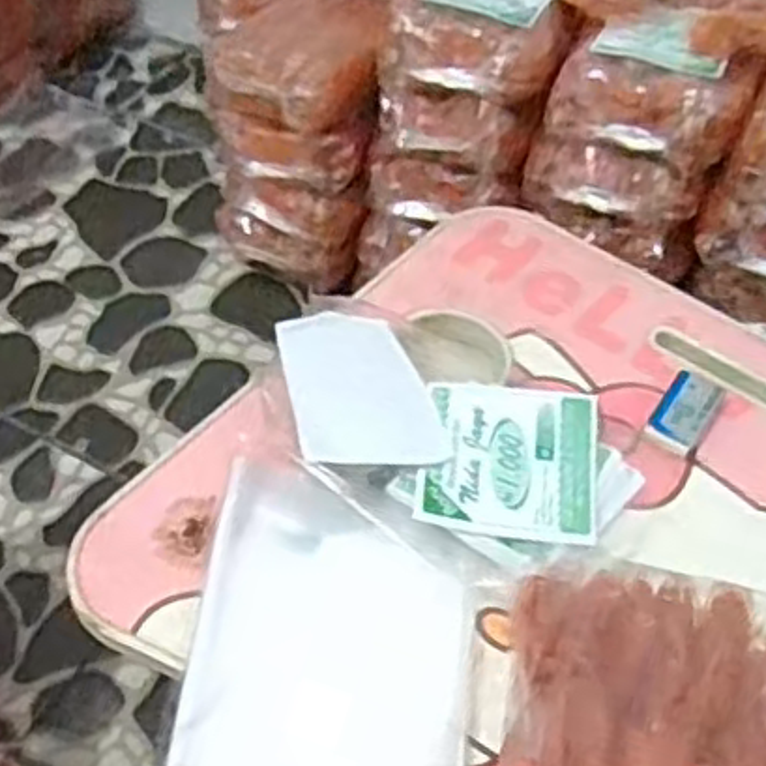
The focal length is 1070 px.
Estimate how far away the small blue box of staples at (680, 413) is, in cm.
60.7
